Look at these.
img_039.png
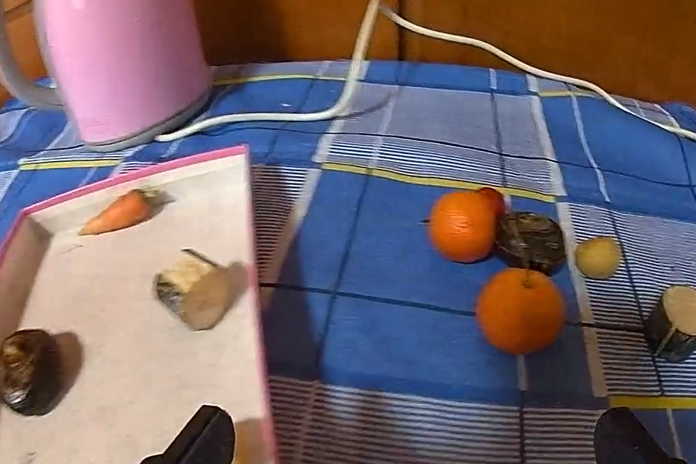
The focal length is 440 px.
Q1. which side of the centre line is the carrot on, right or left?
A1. left

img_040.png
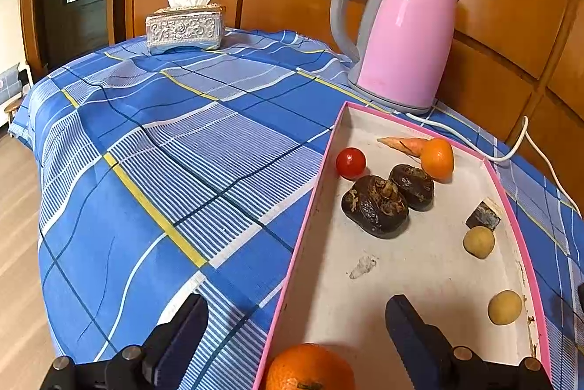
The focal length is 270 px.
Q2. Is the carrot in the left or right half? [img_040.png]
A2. right

